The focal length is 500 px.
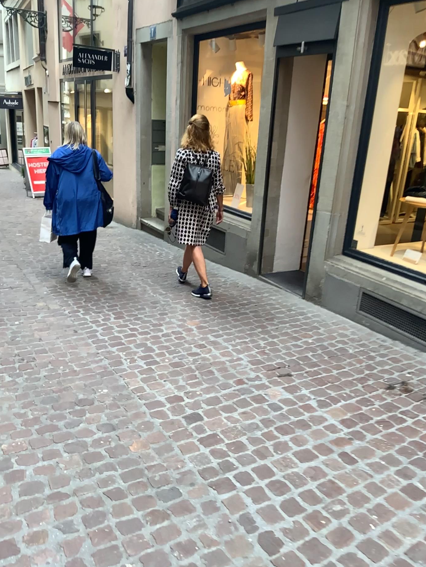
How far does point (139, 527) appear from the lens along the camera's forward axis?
1865 millimetres

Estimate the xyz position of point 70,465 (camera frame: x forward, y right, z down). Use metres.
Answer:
(2.20, -0.63, 0.81)

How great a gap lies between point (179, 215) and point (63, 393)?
213 centimetres

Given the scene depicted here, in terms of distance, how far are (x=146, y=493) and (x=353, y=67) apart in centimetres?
340

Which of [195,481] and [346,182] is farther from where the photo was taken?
[346,182]

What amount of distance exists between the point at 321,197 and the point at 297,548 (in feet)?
9.90

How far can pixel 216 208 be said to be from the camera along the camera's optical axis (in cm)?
458

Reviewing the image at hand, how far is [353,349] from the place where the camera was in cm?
350

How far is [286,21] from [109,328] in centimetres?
306

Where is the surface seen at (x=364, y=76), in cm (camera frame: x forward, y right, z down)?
(384, 118, -161)

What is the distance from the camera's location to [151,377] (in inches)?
121

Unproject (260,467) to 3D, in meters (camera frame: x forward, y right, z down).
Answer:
(2.23, 0.21, 0.83)

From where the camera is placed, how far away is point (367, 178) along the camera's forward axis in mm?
4176

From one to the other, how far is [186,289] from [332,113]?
2.05 metres

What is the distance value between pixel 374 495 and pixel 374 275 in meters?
2.12

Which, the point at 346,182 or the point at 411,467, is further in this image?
the point at 346,182

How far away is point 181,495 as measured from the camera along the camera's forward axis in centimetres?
205

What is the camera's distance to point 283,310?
4.29 meters

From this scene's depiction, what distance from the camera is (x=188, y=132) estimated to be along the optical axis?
172 inches

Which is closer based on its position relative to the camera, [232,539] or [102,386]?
[232,539]

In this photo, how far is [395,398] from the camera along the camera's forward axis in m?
2.83

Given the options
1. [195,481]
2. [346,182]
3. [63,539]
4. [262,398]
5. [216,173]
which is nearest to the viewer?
[63,539]

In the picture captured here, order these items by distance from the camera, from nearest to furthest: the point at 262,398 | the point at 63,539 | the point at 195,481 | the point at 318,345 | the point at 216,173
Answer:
1. the point at 63,539
2. the point at 195,481
3. the point at 262,398
4. the point at 318,345
5. the point at 216,173
